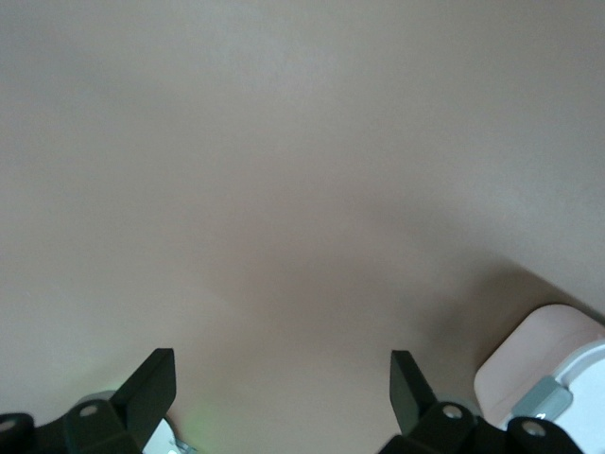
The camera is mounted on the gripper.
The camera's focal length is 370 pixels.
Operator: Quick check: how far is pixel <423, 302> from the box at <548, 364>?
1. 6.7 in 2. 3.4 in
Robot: 1. 6.7 in
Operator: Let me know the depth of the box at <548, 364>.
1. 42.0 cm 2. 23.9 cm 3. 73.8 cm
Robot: 1. 42.0 cm
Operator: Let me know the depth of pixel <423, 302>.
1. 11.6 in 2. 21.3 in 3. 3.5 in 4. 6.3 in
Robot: 2. 21.3 in
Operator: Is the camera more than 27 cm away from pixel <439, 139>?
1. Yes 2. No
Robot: 1. Yes
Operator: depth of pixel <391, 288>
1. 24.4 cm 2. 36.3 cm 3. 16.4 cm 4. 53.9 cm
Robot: 4. 53.9 cm
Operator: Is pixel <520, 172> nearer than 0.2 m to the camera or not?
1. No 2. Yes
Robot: 1. No
